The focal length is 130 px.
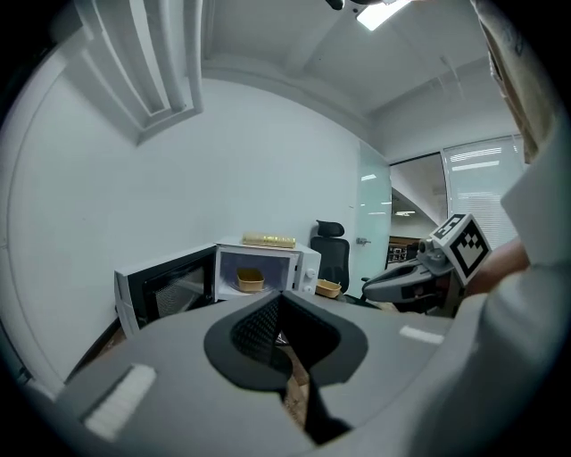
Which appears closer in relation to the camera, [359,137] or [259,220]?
[259,220]

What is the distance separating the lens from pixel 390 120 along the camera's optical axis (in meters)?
1.782

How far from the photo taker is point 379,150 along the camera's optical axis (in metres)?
1.908

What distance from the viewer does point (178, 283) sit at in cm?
27.4

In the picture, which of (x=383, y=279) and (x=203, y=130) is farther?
(x=203, y=130)

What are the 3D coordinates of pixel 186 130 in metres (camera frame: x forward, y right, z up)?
(0.860, -0.822, 0.815)

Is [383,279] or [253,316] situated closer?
[253,316]

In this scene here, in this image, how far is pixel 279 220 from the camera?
1.201 metres

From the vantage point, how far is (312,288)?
0.534 meters

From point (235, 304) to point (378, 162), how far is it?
2592 millimetres

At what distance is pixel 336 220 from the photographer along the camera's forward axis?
1.471 meters

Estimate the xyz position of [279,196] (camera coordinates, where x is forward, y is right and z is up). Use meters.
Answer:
(1.194, -0.032, 0.263)

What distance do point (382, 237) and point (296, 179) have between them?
5.384ft

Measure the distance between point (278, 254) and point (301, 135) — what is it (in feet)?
4.373

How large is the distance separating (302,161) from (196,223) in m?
1.133

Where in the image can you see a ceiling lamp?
[384,11]

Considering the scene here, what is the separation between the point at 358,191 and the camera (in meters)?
1.614

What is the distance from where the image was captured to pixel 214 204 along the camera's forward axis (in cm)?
98.5
